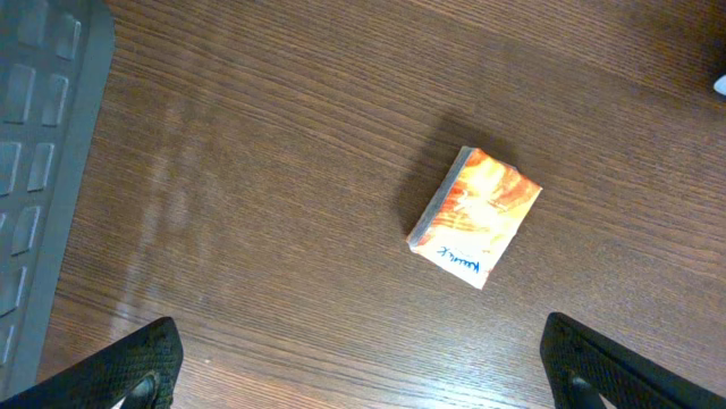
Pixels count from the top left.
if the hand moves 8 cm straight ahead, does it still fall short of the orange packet yes
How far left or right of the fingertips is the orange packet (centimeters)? right 7.0 cm
